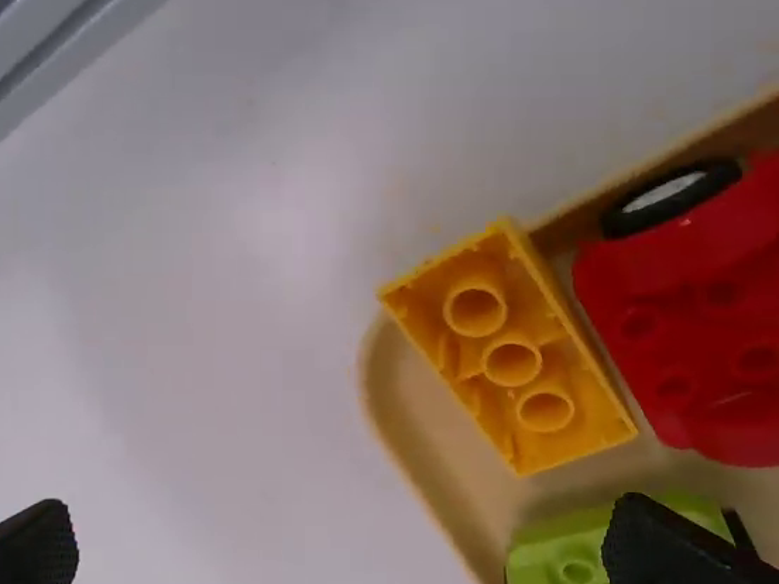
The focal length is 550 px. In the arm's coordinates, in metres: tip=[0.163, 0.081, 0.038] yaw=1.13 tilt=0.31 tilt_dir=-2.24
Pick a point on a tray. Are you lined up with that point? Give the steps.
Tray: pixel (408, 405)
Where the gripper would land: (413, 360)
Offset right in the image ≈ -0.001 m
Offset up in the image ≈ -0.015 m
Image right, in the arm's axes = (cos(yaw), sin(yaw)) = (cos(1.13), sin(1.13)) = (0.427, 0.904)
Image up, in the arm's axes = (-sin(yaw), cos(yaw)) = (-0.904, 0.427)
Move = offset right · image right + offset up · image up = -0.001 · (0.427, 0.904) + (-0.015) · (-0.904, 0.427) = (0.013, -0.007) m
Target = tip + move = (0.163, 0.081) + (0.013, -0.007) = (0.176, 0.074) m
Length of the move = √(0.013² + (-0.007)²) = 0.015 m
Lined up (within 0.02 m)? 0.015 < 0.02, so yes
